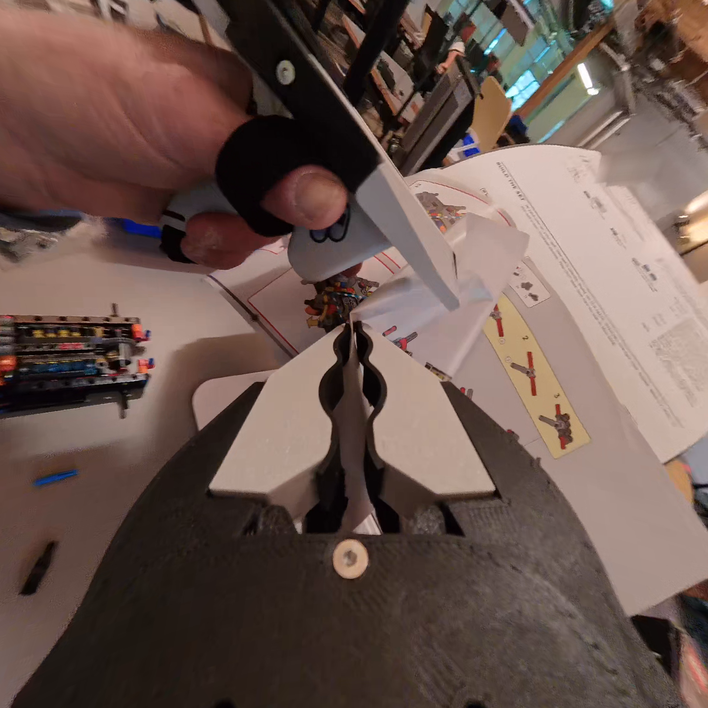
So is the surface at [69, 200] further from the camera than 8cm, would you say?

Yes

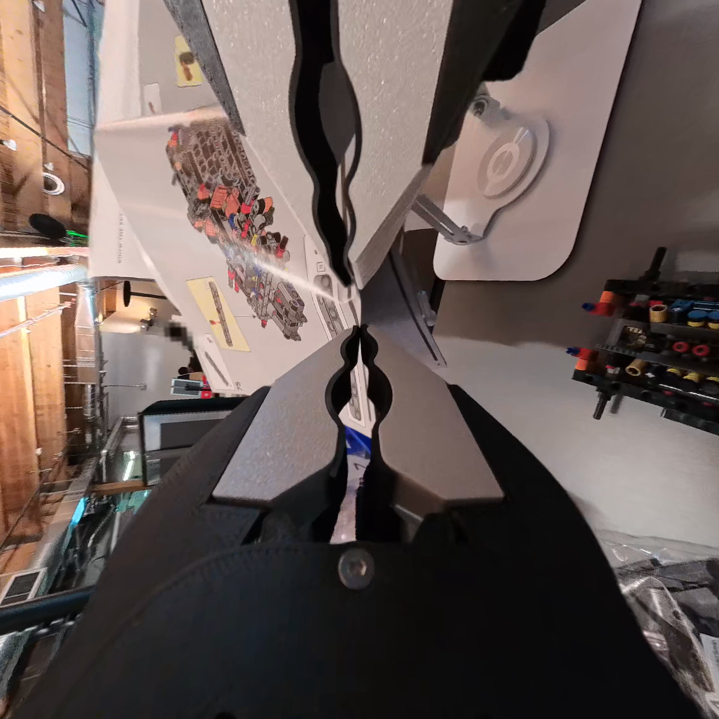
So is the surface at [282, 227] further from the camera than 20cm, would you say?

No

